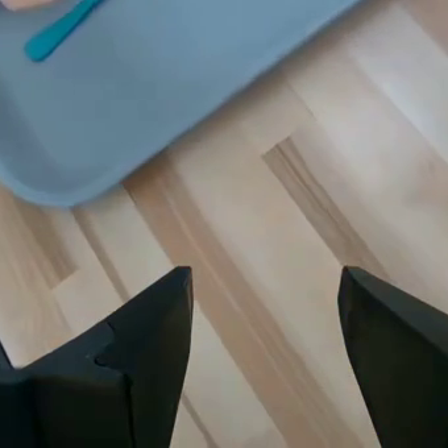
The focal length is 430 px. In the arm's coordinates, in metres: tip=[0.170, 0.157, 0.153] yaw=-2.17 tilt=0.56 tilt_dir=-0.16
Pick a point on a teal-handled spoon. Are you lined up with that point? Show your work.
Teal-handled spoon: pixel (74, 19)
Where the gripper would land: (315, 279)
Error right in the picture ≈ -0.183 m
Error up in the picture ≈ 0.204 m
Picture right, in the arm's axes = (cos(yaw), sin(yaw)) = (cos(-2.17), sin(-2.17)) = (-0.564, -0.826)
Picture up, in the arm's axes = (-sin(yaw), cos(yaw)) = (0.826, -0.564)
Move = error right * picture right + error up * picture up = -0.183 * (-0.564, -0.826) + 0.204 * (0.826, -0.564) = (0.272, 0.036) m
Goal = tip + move = (0.170, 0.157) + (0.272, 0.036) = (0.442, 0.193) m
Length of the move = sqrt(0.272^2 + 0.036^2) = 0.274 m
Lined up (within 0.02 m)? 0.274 >= 0.02, so no
